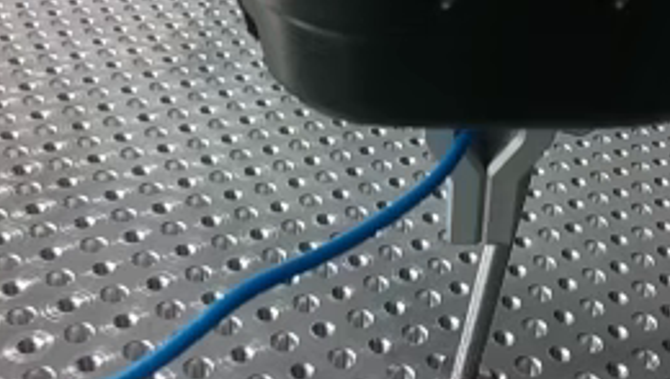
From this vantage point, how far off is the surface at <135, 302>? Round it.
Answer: 27 centimetres
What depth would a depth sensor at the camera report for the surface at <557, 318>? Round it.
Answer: 29 centimetres
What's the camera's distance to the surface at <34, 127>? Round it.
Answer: 36 centimetres
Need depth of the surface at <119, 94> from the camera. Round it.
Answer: 39 centimetres
